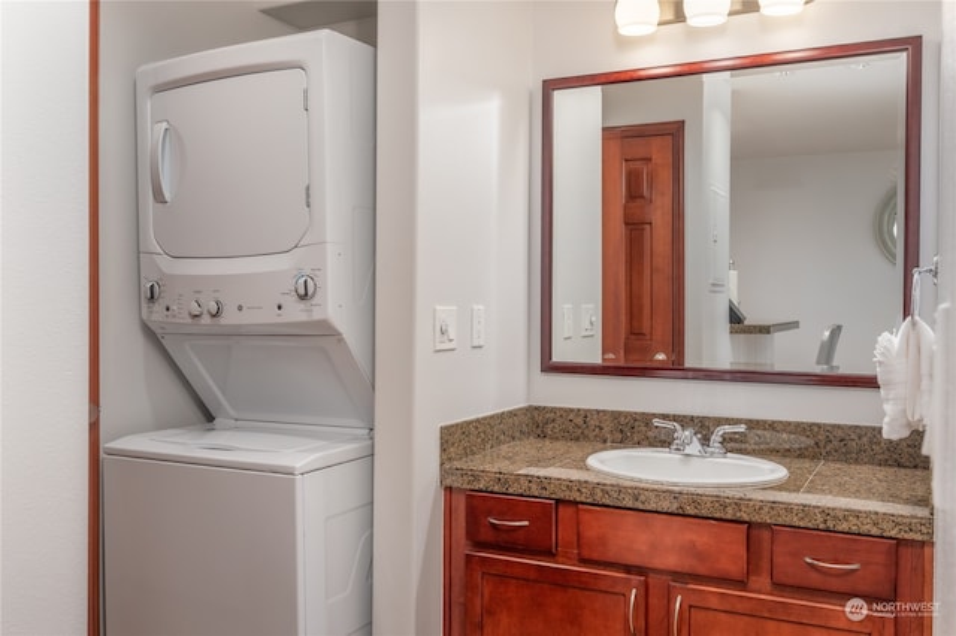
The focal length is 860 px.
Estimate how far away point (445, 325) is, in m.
2.254
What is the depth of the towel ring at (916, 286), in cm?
191.9
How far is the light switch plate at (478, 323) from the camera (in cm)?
241.8
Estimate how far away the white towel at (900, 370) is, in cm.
185.3
